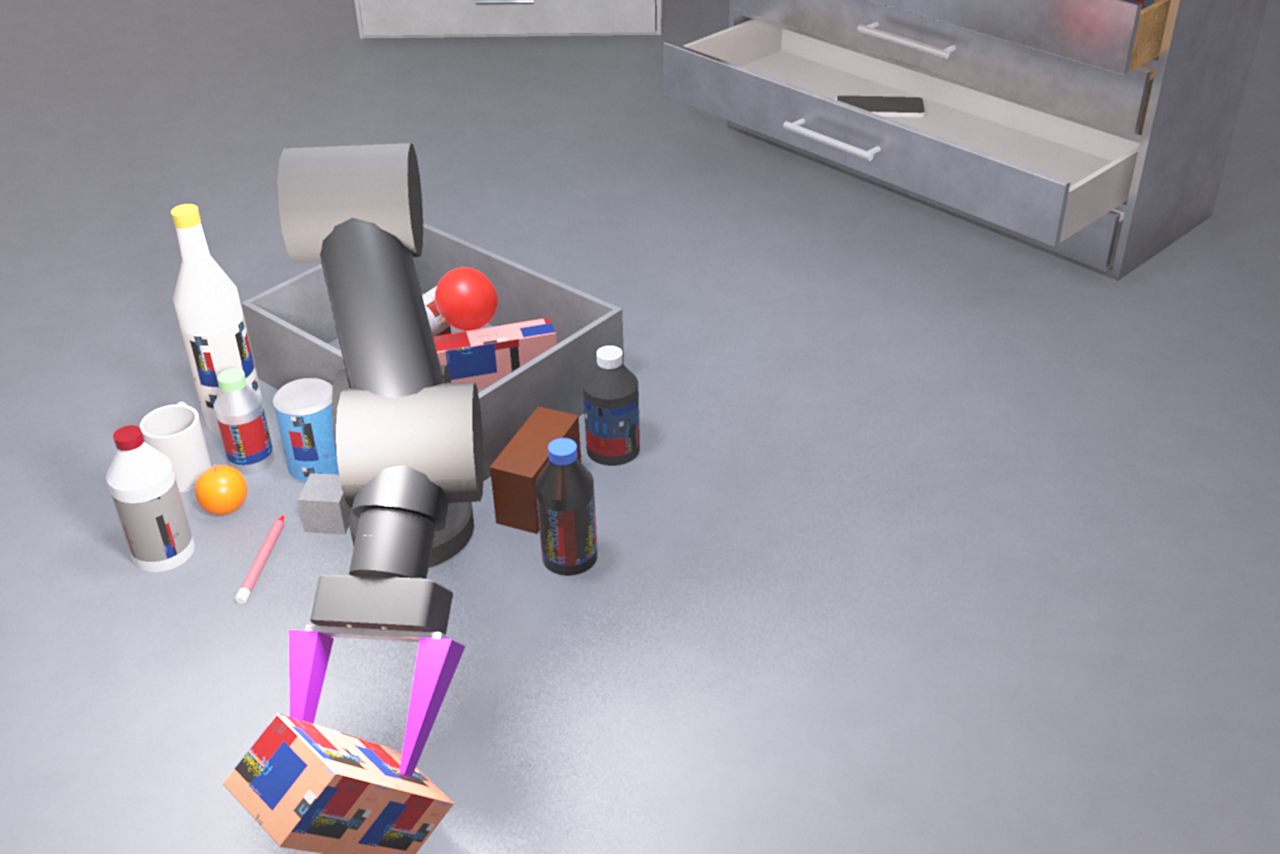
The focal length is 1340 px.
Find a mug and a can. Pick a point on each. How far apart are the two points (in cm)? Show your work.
Mug: pixel (178, 441), depth ~ 159.1 cm
Can: pixel (307, 427), depth ~ 158.7 cm
Difference across the image ~ 15.5 cm
Depth difference = 159.1 - 158.7 = 0.4 cm
Total distance = sqrt(difference across the image**2 + depth difference**2) = sqrt(15.5**2 + 0.4**2) = 15.5 cm
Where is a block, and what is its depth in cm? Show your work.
Pixel: (528, 466)
Edge pixels: (499, 524), (565, 413)
Size in the image = sqrt((565 - 499)**2 + (524 - 413)**2) = 129 px
Actual size ~ 15.3 cm
Distance from the camera = focal length * actual size / size in the image = 1340 * 15.3 / 129 = 158.9 cm
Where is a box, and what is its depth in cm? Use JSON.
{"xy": [334, 792], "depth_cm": 101.5}
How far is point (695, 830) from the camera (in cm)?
122.1
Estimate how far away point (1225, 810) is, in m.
1.23
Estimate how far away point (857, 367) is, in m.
1.82
